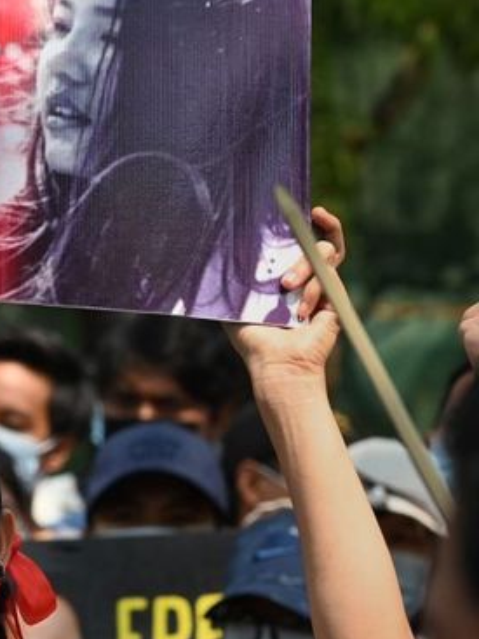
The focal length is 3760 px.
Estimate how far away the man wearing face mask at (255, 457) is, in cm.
958.2
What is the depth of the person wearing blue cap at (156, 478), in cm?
913.4
